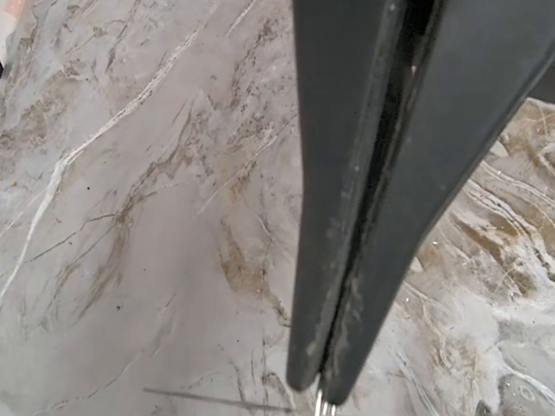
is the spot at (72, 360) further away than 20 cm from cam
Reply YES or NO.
YES.
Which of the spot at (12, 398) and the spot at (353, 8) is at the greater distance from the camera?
spot at (12, 398)
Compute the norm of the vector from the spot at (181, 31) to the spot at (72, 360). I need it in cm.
29.1
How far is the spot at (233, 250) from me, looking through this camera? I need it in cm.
41.6
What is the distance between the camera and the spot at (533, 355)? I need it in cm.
31.3
